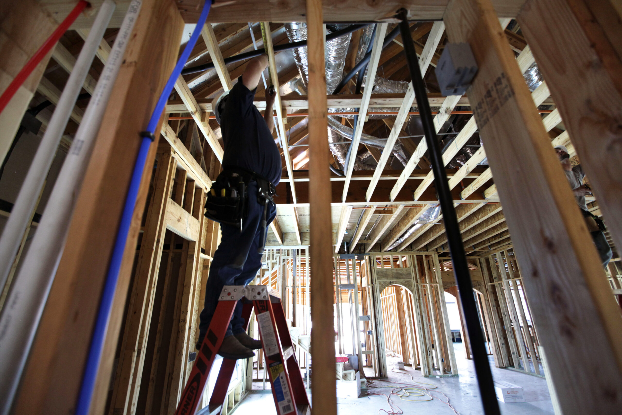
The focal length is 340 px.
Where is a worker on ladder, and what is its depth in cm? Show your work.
Location: (241, 199)
Edge pixels: (228, 356), (255, 57)
Span in pixels = √((255 - 228)² + (356 - 57)²) = 300 px
Physical span ≈ 191.6 cm
Depth = focal length × physical span / span in pixels = 340 × 191.6 / 300 = 217.1 cm
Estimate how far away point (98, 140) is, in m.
1.119
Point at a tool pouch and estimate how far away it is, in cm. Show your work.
Location: (229, 198)
Edge pixels: (222, 224), (236, 169)
Span in pixels = √((236 - 222)² + (224 - 169)²) = 57 px
Physical span ≈ 34.3 cm
Depth = focal length × physical span / span in pixels = 340 × 34.3 / 57 = 204.6 cm
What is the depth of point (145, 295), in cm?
330.6
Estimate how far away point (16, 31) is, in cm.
135.0
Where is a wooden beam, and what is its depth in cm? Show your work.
Location: (334, 102)
Edge pixels: (166, 106), (552, 102)
Span in pixels = √((552 - 166)² + (106 - 102)²) = 386 px
Physical span ≈ 364.2 cm
Depth = focal length × physical span / span in pixels = 340 × 364.2 / 386 = 320.8 cm
